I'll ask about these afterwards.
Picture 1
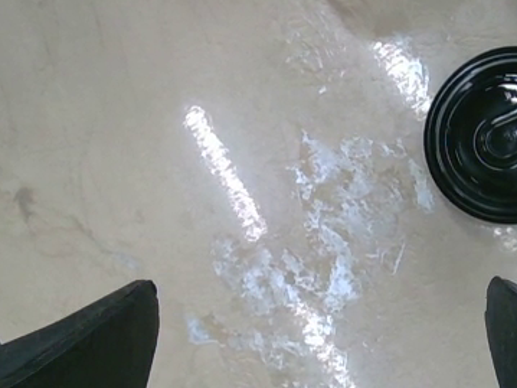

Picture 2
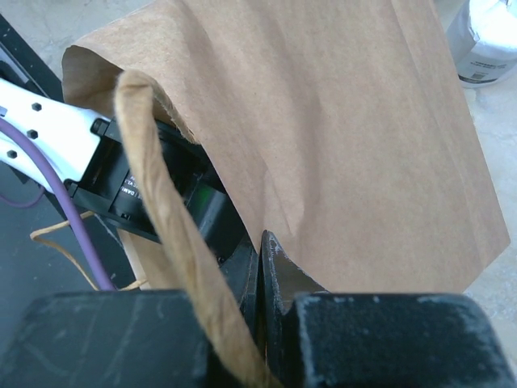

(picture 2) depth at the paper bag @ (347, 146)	220 mm.
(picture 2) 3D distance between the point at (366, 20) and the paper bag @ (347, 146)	98 mm.
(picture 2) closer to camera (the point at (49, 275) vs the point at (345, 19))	The point at (345, 19).
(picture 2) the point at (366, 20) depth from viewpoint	233 mm.
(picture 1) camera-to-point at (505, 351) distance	125 mm.
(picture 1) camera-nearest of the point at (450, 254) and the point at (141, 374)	The point at (141, 374).
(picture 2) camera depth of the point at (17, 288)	525 mm.
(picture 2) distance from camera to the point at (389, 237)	231 mm.
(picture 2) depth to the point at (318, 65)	210 mm.
